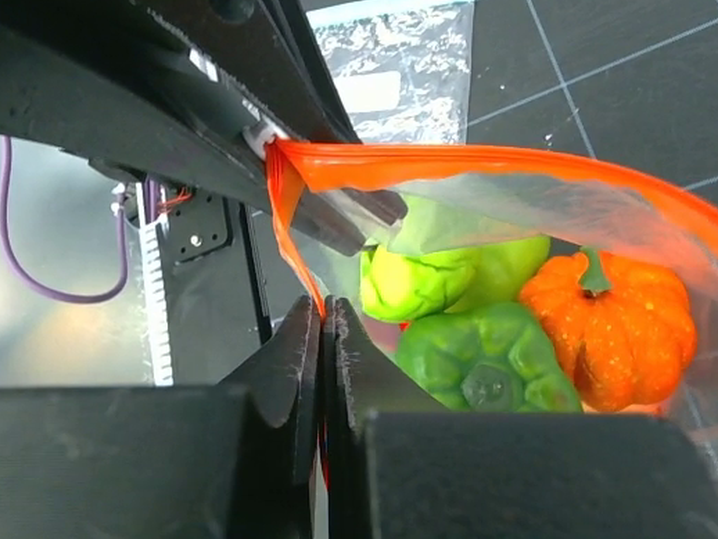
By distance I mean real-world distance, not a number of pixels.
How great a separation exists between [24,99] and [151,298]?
48.5 centimetres

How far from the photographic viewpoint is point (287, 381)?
3.38 inches

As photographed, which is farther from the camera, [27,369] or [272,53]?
[27,369]

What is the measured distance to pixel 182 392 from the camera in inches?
1.35

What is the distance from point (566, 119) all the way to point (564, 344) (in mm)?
221

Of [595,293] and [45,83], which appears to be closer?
[45,83]

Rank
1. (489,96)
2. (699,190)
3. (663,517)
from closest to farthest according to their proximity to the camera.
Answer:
(663,517) < (699,190) < (489,96)

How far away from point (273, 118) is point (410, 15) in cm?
39.7

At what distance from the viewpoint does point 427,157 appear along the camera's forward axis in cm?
12.2

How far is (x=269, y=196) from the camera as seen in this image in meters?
0.13

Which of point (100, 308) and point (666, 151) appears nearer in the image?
point (666, 151)

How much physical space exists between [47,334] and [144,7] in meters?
0.62

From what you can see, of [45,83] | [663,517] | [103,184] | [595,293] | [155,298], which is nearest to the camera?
[663,517]

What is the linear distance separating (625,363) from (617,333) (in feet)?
0.04

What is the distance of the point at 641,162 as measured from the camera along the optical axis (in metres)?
0.38

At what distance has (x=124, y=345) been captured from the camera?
55.3cm

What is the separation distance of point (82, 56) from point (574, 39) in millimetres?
401

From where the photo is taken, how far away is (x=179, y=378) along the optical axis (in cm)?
51.2

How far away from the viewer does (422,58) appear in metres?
0.46

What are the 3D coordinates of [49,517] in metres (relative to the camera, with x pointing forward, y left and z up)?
(0.029, 0.017, -0.014)

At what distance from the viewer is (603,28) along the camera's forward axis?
398 mm

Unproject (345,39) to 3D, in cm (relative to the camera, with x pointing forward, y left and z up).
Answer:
(49.2, 1.2, 21.3)

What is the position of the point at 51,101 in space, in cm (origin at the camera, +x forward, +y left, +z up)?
(9.2, 5.5, 3.0)
